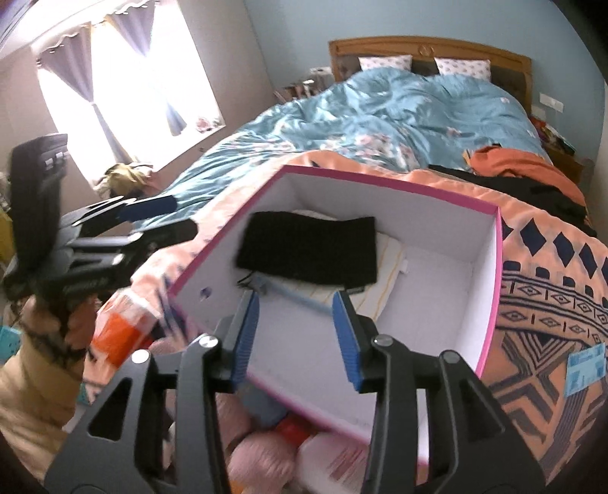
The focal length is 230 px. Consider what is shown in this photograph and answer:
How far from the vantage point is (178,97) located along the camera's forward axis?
5.934 ft

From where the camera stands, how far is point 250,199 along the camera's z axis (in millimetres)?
293

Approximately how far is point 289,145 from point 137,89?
6.086 ft

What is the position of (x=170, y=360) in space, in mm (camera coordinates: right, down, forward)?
(-44, 43, 67)

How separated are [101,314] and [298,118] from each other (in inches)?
46.88

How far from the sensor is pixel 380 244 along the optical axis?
293 millimetres

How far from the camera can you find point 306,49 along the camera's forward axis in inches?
69.60

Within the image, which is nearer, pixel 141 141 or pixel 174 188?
pixel 174 188

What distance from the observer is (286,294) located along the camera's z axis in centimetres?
29.3

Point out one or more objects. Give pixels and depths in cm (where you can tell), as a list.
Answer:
- white striped cloth [387, 266]: 26.8 cm
- pink-rimmed white box [490, 304]: 13.0 cm
- orange packet [117, 334]: 26.2 cm
- black knitted cloth [307, 250]: 29.6 cm
- sleeve [34, 380]

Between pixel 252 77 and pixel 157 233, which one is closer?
pixel 157 233

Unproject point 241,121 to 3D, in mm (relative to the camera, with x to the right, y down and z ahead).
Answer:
(-595, -1291, 2296)

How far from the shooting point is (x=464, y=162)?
1.964ft

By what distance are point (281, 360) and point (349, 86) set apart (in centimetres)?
162.7

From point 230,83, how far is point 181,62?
599 millimetres

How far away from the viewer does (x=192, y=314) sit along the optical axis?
256 mm

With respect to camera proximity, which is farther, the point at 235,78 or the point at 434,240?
the point at 235,78

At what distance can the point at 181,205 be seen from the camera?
81.1 centimetres
